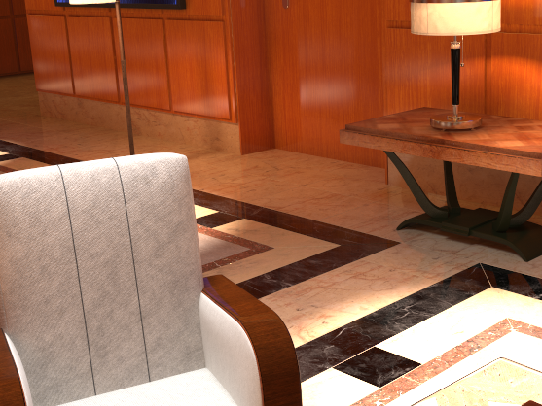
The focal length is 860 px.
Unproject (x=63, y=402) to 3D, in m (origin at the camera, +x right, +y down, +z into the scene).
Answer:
(-0.54, 0.52, 2.34)

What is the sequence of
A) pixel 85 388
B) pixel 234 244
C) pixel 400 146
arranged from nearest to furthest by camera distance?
pixel 85 388, pixel 400 146, pixel 234 244

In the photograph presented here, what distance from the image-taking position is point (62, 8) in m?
8.32

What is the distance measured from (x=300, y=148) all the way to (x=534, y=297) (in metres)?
3.32

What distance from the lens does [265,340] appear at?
2143 millimetres

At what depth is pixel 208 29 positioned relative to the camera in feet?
22.1

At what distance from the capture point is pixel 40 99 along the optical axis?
9.18 metres

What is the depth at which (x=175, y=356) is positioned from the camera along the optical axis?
244cm

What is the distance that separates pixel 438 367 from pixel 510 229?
1409mm

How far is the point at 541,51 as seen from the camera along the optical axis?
456 cm

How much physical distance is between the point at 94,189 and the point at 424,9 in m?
2.33

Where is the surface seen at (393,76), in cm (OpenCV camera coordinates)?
(78, -80, 540)

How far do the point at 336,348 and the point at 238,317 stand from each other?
48.3 inches

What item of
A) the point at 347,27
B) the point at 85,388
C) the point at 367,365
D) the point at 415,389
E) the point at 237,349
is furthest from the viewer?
the point at 347,27

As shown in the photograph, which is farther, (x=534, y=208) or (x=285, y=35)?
(x=285, y=35)

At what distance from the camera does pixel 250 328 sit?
217 centimetres

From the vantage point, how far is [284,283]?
409cm

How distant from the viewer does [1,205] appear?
7.38 feet

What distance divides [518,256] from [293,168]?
94.8 inches

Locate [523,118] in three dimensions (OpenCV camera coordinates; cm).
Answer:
(142, -48, 475)

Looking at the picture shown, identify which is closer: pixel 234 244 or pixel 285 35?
pixel 234 244

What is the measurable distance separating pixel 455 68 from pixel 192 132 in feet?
11.1

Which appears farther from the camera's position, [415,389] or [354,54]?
[354,54]
